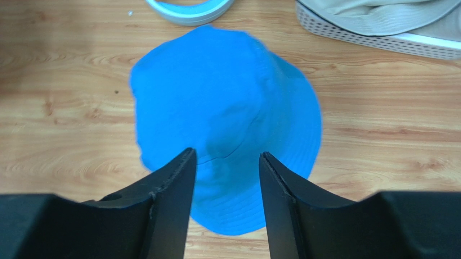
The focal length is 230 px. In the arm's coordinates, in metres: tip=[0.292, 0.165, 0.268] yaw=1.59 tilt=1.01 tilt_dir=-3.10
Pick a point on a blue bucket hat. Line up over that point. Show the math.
Blue bucket hat: at (227, 124)
Where the gripper would land: (228, 155)
Gap right in the image ≈ -0.001 m
Gap up in the image ≈ 0.023 m
Image right, in the arm's axes = (cos(yaw), sin(yaw)) = (cos(1.59), sin(1.59)) = (-0.019, 1.000)
Image up, in the arm's axes = (-sin(yaw), cos(yaw)) = (-1.000, -0.019)
Move = gap right × image right + gap up × image up = -0.001 × (-0.019, 1.000) + 0.023 × (-1.000, -0.019) = (-0.023, -0.001) m
Target = tip + move = (0.292, 0.165) + (-0.023, -0.001) = (0.269, 0.164) m
Length of the move = √((-0.023)² + (-0.001)²) = 0.023 m
Already lined up (within 0.02 m)? 0.023 ≥ 0.02, so no
